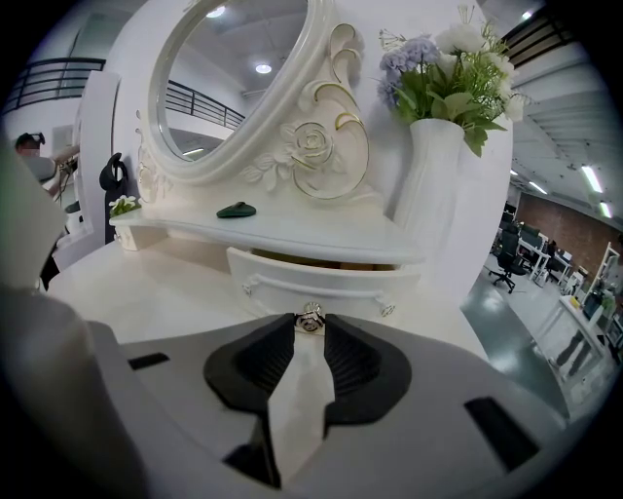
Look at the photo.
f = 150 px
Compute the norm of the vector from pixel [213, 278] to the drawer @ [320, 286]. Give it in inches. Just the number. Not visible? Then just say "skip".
7.1
